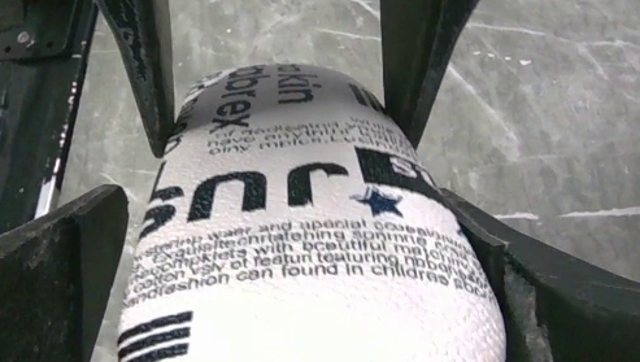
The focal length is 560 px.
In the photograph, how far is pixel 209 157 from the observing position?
4.67 inches

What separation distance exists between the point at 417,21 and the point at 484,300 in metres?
0.069

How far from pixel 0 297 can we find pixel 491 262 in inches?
3.19

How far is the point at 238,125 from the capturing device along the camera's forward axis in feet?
0.432

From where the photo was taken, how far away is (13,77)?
43.9cm

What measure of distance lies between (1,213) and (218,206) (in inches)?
14.49

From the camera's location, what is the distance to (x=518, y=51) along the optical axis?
1.196 ft

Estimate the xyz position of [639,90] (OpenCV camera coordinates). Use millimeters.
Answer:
(192, -55, 342)

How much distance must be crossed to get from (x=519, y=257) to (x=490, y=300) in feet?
0.033

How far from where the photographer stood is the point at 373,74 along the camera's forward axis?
380 mm

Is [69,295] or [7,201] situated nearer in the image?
[69,295]

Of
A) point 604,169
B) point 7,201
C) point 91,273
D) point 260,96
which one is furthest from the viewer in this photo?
point 7,201

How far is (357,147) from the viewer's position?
0.389ft

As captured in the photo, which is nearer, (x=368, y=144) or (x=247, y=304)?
(x=247, y=304)

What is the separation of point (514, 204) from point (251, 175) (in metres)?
0.259

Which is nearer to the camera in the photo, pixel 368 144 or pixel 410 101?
pixel 368 144

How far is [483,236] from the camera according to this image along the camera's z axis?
0.352ft

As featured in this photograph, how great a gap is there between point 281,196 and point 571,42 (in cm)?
32.2

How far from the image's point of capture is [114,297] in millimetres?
364

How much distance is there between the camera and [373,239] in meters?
0.091

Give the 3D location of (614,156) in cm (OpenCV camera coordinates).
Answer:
(17.0, -1.5, 33.2)

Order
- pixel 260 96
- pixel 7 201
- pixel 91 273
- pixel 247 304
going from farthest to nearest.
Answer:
pixel 7 201
pixel 260 96
pixel 91 273
pixel 247 304

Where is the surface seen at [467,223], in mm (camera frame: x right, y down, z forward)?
(29, 8, 113)
